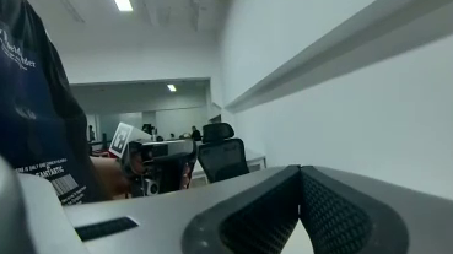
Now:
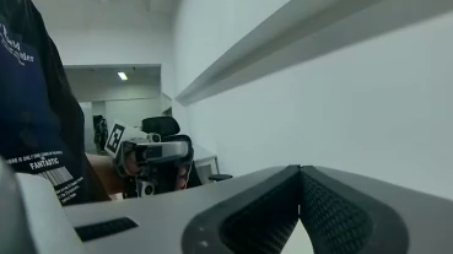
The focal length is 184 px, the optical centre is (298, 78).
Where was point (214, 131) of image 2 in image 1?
[263, 135]
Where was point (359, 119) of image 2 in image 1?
[382, 120]
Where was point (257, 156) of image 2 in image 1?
[303, 154]
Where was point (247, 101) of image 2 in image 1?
[294, 108]
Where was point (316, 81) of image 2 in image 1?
[349, 91]
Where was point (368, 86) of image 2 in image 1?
[388, 95]
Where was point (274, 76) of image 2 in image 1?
[316, 88]
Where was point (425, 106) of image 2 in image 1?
[429, 109]
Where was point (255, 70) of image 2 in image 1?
[300, 83]
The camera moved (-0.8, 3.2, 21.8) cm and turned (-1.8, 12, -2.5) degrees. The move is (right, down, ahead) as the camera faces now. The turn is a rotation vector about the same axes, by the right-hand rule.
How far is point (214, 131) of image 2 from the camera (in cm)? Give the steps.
Same point in image 1: (263, 135)
Lens distortion: too large to triangulate
Depth ≈ 166.1 cm
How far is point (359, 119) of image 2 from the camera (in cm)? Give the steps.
Same point in image 1: (382, 120)
Lens distortion: too large to triangulate
Depth ≈ 57.3 cm
